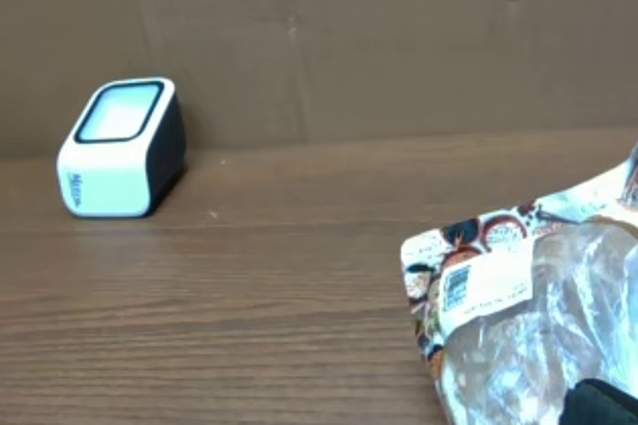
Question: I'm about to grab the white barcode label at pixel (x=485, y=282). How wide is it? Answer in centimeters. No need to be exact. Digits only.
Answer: 4

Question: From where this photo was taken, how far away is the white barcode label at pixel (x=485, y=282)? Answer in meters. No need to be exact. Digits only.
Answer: 0.27

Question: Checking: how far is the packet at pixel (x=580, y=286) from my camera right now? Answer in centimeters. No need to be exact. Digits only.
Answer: 24

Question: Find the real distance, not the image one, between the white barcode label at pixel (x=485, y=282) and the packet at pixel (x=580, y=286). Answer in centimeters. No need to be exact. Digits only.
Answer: 4

